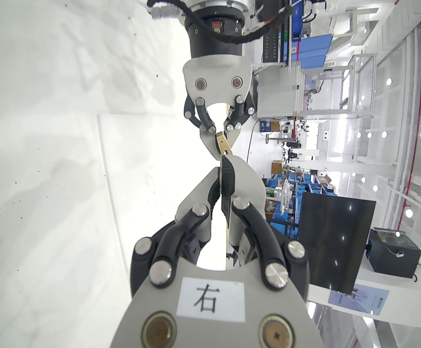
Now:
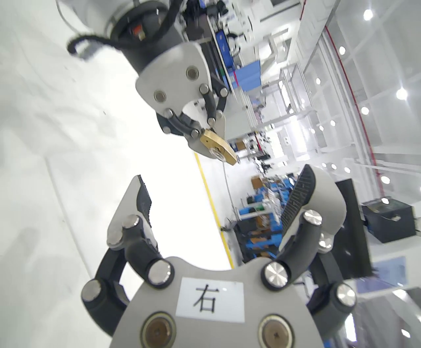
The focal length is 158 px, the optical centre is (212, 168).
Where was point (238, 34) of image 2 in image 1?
[319, 0]
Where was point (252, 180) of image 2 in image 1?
[273, 163]
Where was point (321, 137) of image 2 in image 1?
[365, 145]
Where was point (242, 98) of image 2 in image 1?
[297, 75]
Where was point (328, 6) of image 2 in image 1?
out of view
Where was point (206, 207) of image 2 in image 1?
hidden
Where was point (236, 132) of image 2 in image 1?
[276, 111]
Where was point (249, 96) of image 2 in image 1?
[305, 75]
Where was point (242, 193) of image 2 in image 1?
[258, 173]
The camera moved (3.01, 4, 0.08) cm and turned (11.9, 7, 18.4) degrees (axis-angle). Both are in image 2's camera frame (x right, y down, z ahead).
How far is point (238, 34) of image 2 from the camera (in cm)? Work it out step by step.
In image 1: (319, 0)
Lens distortion: too large to triangulate
Depth: about 411.0 cm
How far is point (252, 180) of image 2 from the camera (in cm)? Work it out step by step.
In image 1: (273, 163)
Lens distortion: small
With the camera's turn undone = (273, 163) rotated by (-11.9, -7, -18.4) degrees = (253, 180)
Disparity in x = 253 - 252 = 1 px, too small to triangulate
Depth: about 585.5 cm
